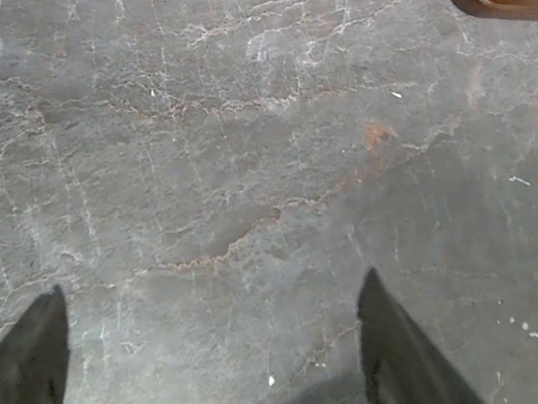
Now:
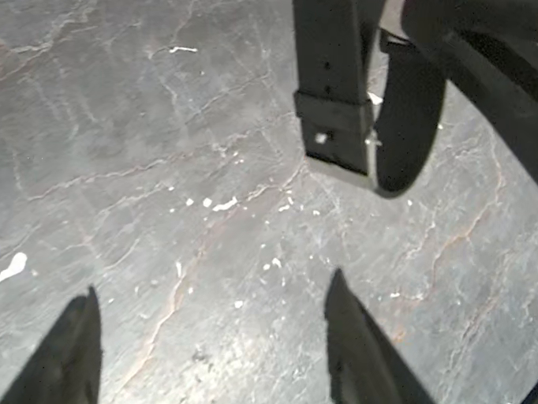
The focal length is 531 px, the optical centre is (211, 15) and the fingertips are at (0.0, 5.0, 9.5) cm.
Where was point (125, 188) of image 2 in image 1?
[466, 288]
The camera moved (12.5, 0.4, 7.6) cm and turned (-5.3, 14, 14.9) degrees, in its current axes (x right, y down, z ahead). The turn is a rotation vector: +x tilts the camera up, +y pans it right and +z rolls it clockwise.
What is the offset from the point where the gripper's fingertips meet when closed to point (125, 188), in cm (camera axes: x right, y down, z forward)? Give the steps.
Match in image 1: (466, 288)
Lens distortion: small
Corrected for the turn = (466, 288) rotated by (5.3, -14, -14.9) degrees = (362, 159)
Parallax in x = 362 - 125 = 237 px
Pixels from centre = 362 - 211 = 151 px
Depth = (focal length * move right - pixels from centre * move ahead) / parallax = (531 * 12.5 - 151 * 7.6) / 237 = (6637.5 - 1147.6) / 237 = 5489.9 / 237 = 23.2 cm
Right of the camera ≈ -3.8 cm
Down from the camera ≈ 7.1 cm
Offset = (right, down, depth) - fingertips = (-3.8, 7.1, 23.2) - (0.0, 5.0, 9.5) = (-3.8, 2.1, 13.7) cm
Between the fingers? no
